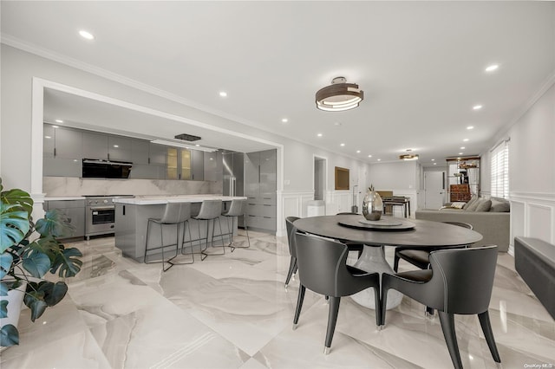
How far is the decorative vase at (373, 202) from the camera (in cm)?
239.1
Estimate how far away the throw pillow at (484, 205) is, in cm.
425.4
